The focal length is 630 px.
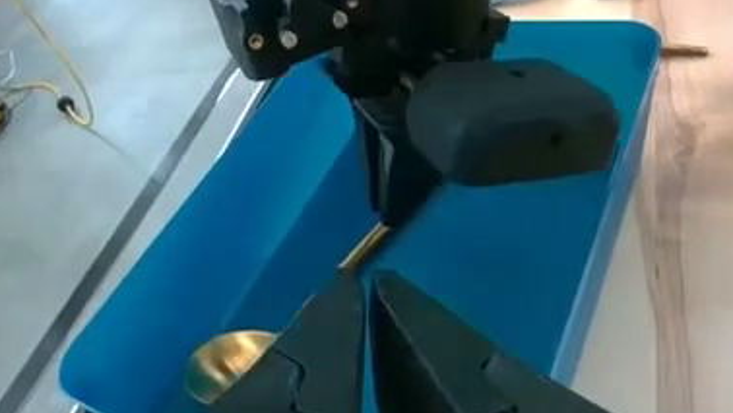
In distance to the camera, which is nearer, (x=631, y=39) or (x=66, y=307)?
(x=631, y=39)

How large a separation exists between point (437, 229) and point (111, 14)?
2.927 m

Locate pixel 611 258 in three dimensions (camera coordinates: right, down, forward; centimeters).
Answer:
(10.9, 2.3, 29.5)

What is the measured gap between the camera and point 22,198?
2027 mm

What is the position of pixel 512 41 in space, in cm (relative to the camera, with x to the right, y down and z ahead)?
(7.2, -8.3, 31.8)

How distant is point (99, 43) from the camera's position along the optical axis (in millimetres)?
2647

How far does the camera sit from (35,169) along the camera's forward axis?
2.124 m

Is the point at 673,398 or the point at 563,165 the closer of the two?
the point at 563,165

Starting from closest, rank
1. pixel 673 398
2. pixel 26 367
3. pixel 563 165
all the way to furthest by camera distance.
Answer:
pixel 563 165 → pixel 673 398 → pixel 26 367

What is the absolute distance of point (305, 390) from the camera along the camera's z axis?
2.52 inches

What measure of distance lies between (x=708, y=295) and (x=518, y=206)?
3.66 inches

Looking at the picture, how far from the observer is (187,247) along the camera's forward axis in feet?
1.077

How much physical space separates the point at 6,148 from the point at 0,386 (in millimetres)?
1129

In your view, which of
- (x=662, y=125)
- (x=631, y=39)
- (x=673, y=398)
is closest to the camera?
(x=673, y=398)

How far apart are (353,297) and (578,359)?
0.657ft

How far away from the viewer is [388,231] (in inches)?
13.42

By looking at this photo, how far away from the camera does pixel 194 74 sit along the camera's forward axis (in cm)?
222.8

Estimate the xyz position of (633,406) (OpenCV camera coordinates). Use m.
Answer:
(0.100, 0.075, 0.250)

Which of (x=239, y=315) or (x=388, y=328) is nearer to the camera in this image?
(x=388, y=328)

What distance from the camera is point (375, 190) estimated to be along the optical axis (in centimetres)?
30.3

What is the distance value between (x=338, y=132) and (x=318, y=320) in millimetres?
317

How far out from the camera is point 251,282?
34.4 cm

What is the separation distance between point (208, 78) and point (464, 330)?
222.6 cm
